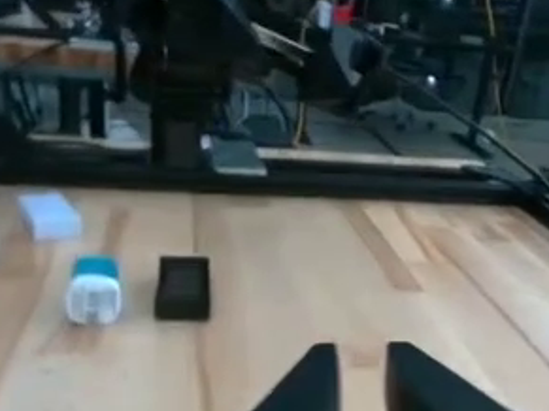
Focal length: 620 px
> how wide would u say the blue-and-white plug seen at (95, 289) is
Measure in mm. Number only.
28
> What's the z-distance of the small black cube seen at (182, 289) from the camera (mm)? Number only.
388
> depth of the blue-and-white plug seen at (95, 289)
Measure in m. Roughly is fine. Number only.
0.35
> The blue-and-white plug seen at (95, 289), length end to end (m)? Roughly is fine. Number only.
0.04
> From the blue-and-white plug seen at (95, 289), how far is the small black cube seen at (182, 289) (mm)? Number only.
54
